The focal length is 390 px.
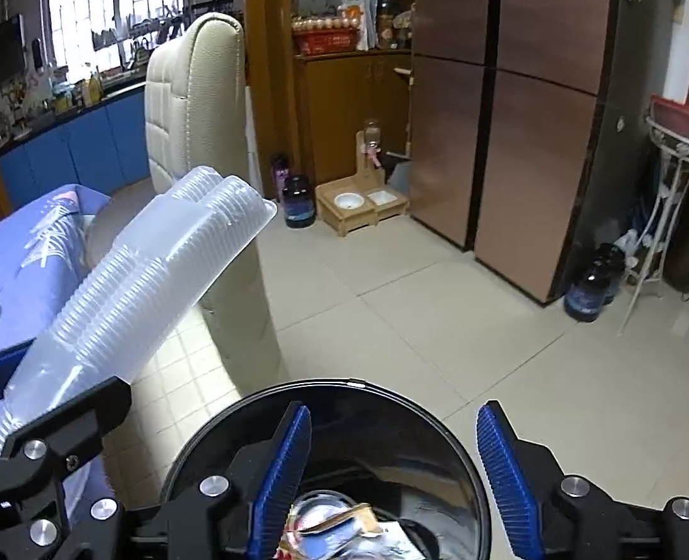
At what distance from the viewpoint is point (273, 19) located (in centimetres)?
156.4

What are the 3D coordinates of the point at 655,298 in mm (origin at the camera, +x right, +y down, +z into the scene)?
(1337, 46, 1302)

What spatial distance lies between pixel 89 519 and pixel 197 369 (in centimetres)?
60.4

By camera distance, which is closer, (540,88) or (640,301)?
(540,88)

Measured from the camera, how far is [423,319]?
1312 mm

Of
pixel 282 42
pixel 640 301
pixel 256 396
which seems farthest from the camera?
pixel 282 42

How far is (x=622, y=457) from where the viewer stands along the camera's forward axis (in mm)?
797

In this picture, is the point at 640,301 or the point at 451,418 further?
the point at 640,301

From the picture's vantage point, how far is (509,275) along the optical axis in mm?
1399

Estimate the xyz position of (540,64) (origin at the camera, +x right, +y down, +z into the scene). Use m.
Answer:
(0.552, -0.665, 0.930)

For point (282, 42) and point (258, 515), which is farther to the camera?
point (282, 42)

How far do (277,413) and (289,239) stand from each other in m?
1.541

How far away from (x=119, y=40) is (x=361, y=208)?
8.988ft

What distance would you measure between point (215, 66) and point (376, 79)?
167.2 centimetres

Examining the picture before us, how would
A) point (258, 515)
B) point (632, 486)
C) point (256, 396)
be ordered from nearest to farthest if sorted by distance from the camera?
point (258, 515)
point (256, 396)
point (632, 486)

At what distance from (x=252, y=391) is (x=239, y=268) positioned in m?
0.158

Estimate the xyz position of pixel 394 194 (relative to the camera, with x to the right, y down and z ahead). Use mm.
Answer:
(240, -421, 1885)

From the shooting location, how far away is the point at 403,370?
3.751ft

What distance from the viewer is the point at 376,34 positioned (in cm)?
157.2

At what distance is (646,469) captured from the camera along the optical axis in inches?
29.41

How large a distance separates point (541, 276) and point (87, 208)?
135.1 cm

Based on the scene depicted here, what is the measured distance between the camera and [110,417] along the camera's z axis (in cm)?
10.6

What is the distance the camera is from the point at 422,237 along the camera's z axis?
1722 millimetres
